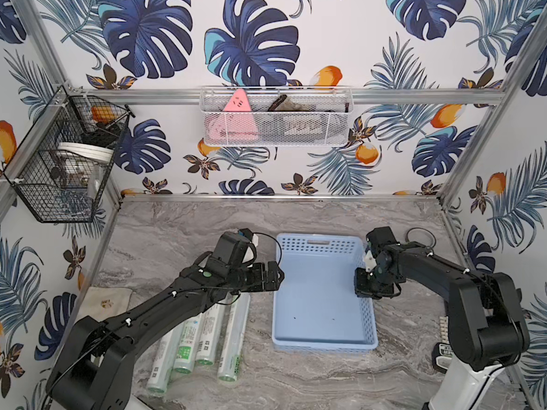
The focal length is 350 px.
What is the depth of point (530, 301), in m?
0.87
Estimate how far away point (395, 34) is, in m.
0.84
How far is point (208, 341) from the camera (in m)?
0.86
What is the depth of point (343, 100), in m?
0.94
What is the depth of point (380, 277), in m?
0.83
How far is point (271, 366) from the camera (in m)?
0.87
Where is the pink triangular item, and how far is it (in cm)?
(239, 100), 90.0 cm
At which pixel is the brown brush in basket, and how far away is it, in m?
(282, 103), 0.923 m
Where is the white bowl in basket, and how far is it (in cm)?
(96, 152), 81.4 cm
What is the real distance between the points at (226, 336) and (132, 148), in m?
0.67
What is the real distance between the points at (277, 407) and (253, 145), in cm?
76.6
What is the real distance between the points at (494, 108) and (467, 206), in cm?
32.3
